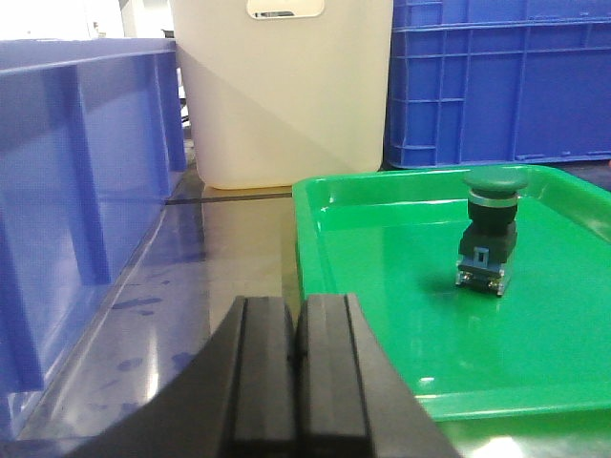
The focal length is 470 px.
Which one is more in the foreground, point column 57, row 155 or point column 535, row 74?
Options: point column 57, row 155 | point column 535, row 74
Answer: point column 57, row 155
Would you say point column 221, row 338 or point column 510, row 348 is farther from the camera?
Options: point column 221, row 338 | point column 510, row 348
Answer: point column 510, row 348
I want to know how far point column 332, row 110 is from the camera.
Options: 52 centimeters | 31 centimeters | 18 centimeters | 11 centimeters
Answer: 52 centimeters
Say the depth of point column 484, row 246.
Options: 14 centimeters | 7 centimeters | 3 centimeters | 29 centimeters
Answer: 29 centimeters
Depth to point column 368, row 206, please.
Options: 47 centimeters | 32 centimeters | 21 centimeters | 70 centimeters
Answer: 47 centimeters
